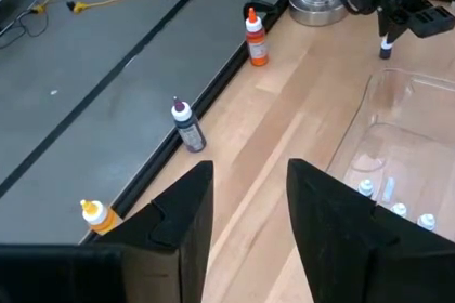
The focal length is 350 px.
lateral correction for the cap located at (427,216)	right by 0.256 metres
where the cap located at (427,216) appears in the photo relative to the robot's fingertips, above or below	below
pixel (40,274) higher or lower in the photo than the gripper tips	lower
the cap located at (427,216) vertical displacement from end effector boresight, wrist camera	down by 0.212 metres
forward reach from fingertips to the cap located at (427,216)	0.275 metres
